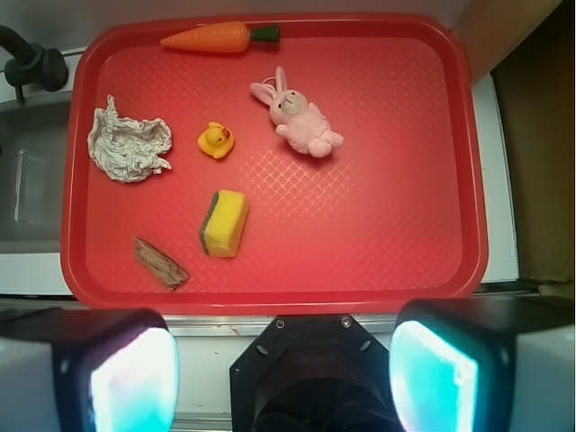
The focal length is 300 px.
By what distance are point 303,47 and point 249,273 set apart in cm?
24.1

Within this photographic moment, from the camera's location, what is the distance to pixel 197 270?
11.35 inches

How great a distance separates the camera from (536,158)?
259 millimetres

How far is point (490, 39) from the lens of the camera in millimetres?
252

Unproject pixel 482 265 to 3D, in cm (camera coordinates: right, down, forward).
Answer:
(19.8, 4.2, 27.0)

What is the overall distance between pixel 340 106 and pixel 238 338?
25.1cm

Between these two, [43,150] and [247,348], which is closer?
[247,348]

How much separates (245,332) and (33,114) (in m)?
0.33

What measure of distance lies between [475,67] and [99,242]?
419 millimetres

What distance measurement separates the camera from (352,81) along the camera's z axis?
0.30 m

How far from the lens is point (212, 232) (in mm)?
251

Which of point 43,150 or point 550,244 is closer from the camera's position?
point 550,244

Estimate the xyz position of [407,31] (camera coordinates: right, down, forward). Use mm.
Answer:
(143, -202, 303)

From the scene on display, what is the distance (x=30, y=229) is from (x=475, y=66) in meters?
0.49

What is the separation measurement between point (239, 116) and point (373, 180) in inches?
5.85

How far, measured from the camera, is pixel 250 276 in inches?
11.28

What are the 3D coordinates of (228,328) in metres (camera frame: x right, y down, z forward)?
(-0.044, 0.103, 0.283)

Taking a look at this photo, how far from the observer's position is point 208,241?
255 millimetres

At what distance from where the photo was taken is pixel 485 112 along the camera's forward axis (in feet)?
0.97

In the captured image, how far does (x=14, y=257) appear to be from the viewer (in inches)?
11.75
